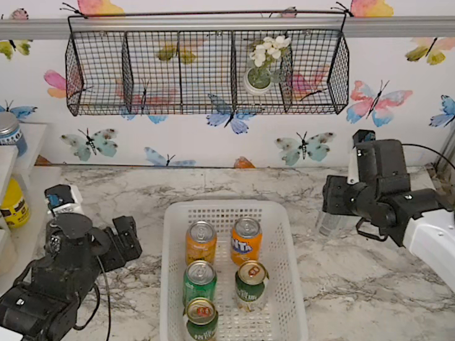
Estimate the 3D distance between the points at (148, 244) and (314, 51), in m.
0.56
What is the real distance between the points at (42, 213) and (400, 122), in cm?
90.2
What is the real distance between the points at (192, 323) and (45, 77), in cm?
65.6
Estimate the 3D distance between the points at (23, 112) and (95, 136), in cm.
18.2
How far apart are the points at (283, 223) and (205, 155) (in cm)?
33.3
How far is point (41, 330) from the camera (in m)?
0.52
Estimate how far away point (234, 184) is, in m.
1.20
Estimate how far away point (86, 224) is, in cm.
58.6
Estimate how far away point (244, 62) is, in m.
0.90
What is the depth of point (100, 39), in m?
0.96
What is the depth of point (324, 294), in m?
1.00
